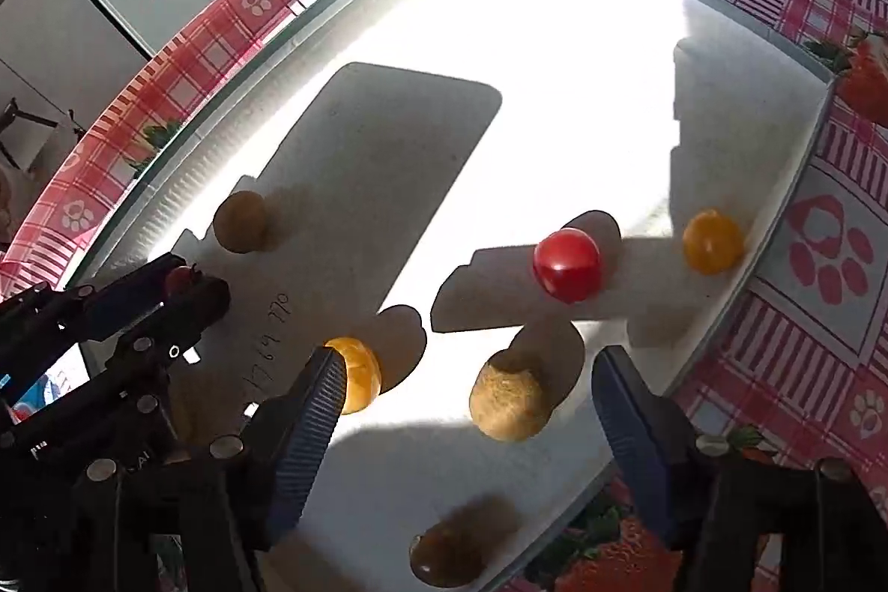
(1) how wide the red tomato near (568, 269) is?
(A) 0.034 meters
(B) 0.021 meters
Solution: B
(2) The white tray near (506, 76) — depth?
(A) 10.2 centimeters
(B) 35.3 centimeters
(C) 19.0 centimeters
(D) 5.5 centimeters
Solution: C
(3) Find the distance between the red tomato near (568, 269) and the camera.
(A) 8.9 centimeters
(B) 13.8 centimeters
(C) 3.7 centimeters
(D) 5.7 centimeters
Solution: B
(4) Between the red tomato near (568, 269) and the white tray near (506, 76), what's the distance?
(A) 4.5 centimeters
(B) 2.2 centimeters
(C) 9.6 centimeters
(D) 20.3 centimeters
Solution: C
